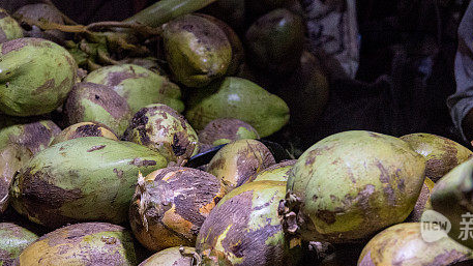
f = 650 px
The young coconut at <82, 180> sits 1177 millimeters from the camera.
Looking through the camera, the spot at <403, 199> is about 878 millimeters away.
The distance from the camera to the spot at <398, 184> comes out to 870 millimeters.
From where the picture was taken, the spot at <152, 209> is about 1071 millimeters away.
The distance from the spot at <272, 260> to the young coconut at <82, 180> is 427 millimeters.
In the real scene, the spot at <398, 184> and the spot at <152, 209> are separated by 411 millimeters, point to point.
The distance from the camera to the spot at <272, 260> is 945 millimeters.
